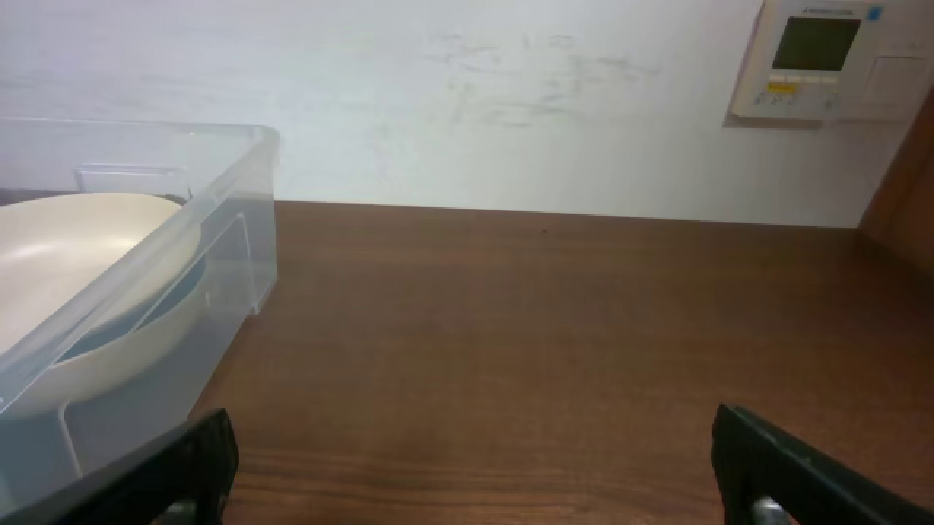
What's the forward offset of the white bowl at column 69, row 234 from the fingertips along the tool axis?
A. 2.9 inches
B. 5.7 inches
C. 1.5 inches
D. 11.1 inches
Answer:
D.
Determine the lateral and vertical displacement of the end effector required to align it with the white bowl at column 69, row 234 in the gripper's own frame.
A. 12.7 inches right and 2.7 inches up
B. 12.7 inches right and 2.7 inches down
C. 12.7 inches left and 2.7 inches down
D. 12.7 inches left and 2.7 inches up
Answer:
C.
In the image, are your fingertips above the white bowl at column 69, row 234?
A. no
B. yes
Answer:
A.
